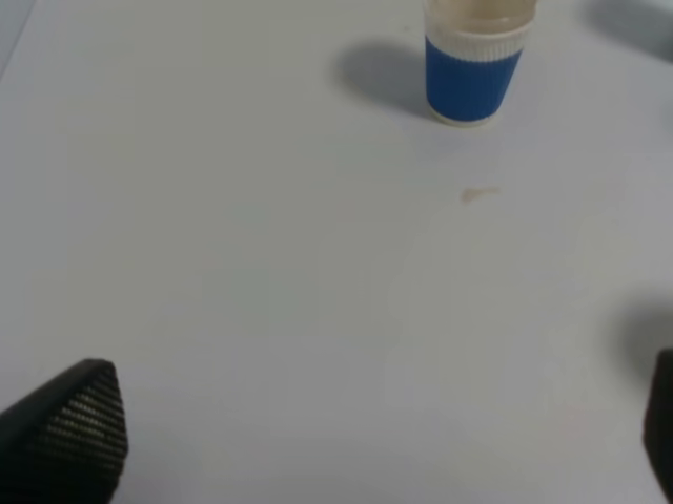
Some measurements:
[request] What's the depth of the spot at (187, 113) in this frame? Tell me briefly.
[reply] The camera is 506mm from the spot at (187, 113).
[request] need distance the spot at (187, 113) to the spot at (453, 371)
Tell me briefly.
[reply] roughly 290mm
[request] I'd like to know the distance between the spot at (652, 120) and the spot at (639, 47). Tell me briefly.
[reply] ~86mm
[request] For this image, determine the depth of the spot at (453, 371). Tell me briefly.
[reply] I'd estimate 367mm.
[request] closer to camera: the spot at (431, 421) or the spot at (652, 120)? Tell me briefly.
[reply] The spot at (431, 421) sits closer.
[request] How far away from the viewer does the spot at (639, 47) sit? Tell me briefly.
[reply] I'd say 528mm.
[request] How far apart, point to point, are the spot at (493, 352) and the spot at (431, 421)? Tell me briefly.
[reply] ~58mm
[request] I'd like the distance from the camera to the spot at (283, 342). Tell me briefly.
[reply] It's about 382mm away.
